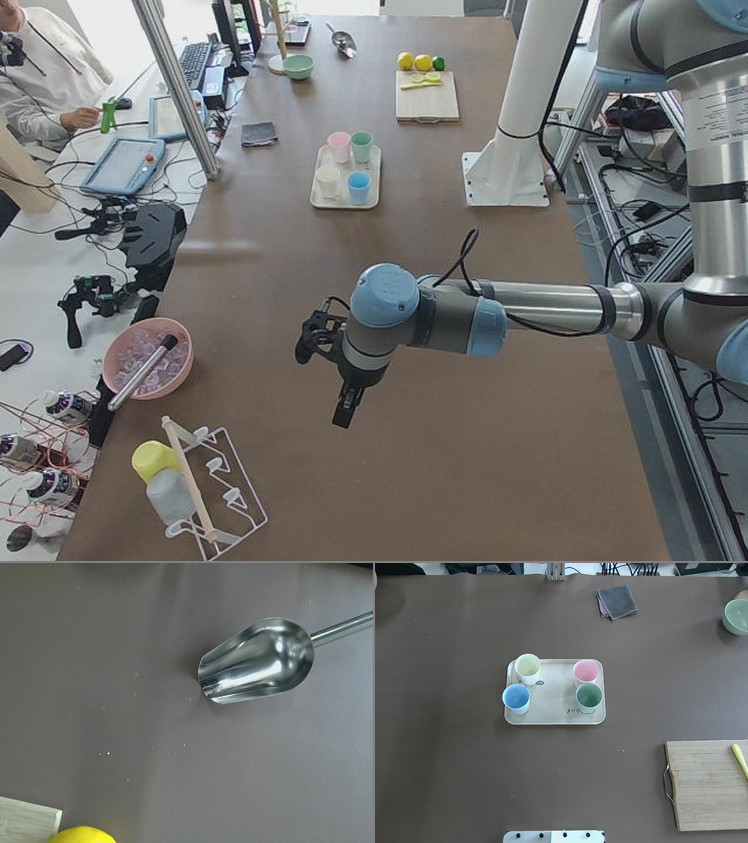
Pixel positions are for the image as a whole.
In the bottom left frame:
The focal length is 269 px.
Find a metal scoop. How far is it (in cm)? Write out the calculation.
Position in the image: (256, 662)
Edge pixels: (270, 618), (302, 680)
Apparent size = √((302 - 270)² + (680 - 618)²) = 70 px
Actual size ≈ 9.1 cm
Depth = focal length · actual size / apparent size = 269 · 9.1 / 70 = 35.0 cm
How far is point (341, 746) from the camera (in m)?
0.376
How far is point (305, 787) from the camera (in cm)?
36.9
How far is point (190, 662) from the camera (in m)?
0.378
